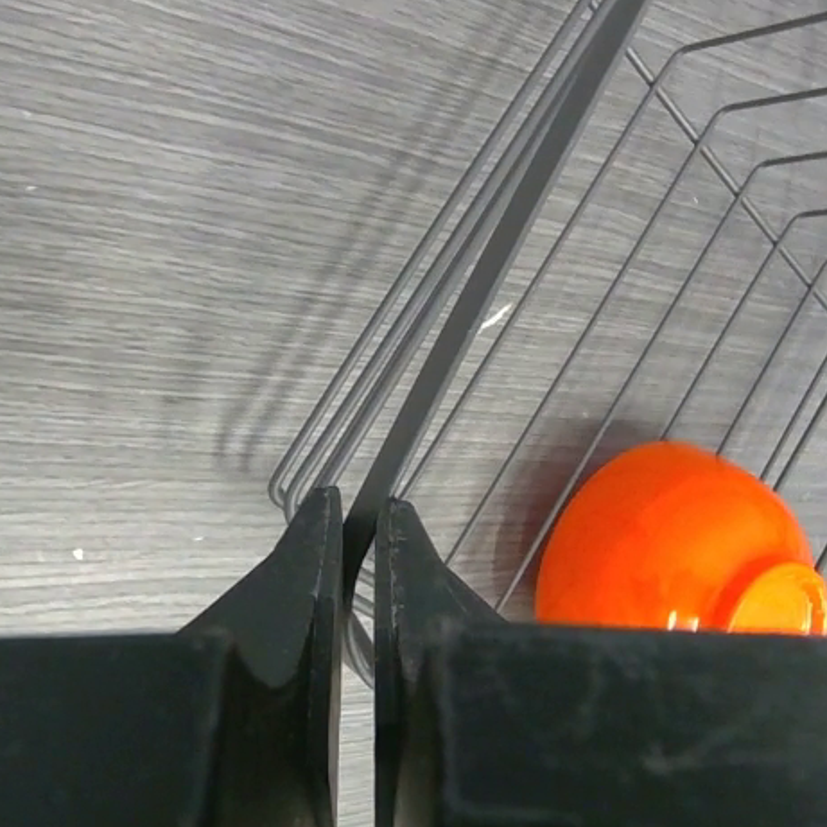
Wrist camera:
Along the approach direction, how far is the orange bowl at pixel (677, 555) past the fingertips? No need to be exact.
About 43 millimetres along the axis.
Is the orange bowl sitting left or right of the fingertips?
That's right.
